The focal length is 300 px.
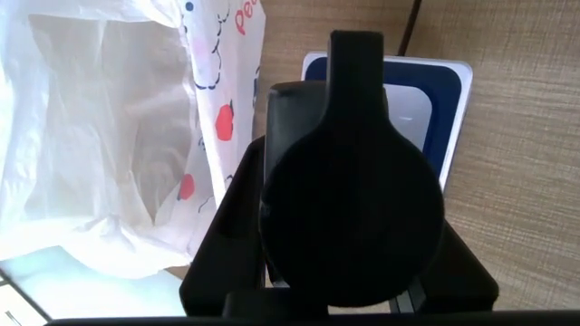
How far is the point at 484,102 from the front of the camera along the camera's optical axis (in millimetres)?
196

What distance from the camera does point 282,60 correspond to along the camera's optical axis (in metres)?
0.267

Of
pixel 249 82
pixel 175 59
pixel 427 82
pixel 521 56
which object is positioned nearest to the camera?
pixel 427 82

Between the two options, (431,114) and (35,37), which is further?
(35,37)

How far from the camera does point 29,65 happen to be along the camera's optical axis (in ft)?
0.689

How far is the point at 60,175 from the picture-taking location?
0.307 meters

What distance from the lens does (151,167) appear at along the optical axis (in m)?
0.343

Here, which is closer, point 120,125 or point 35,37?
point 35,37

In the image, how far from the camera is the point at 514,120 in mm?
188

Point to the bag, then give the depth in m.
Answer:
(108, 136), 0.351 m

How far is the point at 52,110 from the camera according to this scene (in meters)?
0.261

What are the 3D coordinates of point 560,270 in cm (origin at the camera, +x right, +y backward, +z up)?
(16.5, -17.9, -6.6)

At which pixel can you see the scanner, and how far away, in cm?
(445,86), 14.6 cm

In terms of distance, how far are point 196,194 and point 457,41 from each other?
25.3cm

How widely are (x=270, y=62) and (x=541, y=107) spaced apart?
0.669 feet

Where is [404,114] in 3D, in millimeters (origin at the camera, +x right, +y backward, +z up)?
(62, -158, 25)

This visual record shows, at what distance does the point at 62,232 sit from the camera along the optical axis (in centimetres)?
28.5

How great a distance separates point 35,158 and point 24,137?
0.022 metres

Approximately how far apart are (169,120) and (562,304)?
362 millimetres
